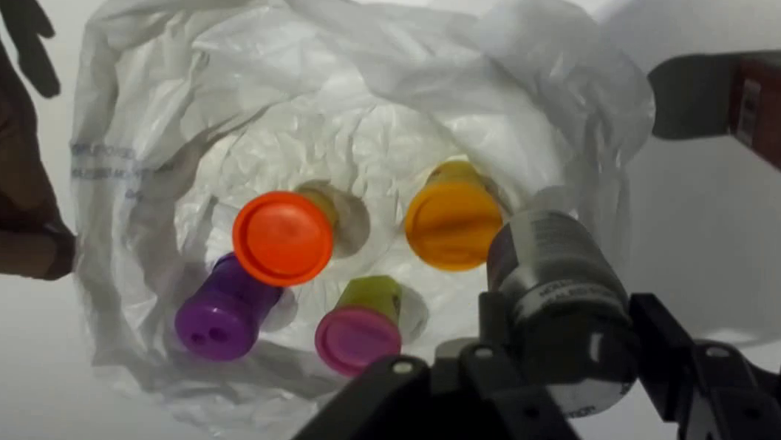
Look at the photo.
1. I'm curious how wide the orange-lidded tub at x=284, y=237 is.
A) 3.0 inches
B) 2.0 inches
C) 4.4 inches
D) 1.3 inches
B) 2.0 inches
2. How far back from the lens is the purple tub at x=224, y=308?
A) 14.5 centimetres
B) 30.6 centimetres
B) 30.6 centimetres
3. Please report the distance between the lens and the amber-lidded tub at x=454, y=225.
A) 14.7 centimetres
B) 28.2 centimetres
B) 28.2 centimetres
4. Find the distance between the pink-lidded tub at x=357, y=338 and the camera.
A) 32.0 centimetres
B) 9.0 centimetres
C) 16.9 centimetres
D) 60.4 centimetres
A) 32.0 centimetres
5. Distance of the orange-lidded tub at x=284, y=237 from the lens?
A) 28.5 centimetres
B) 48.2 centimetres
A) 28.5 centimetres
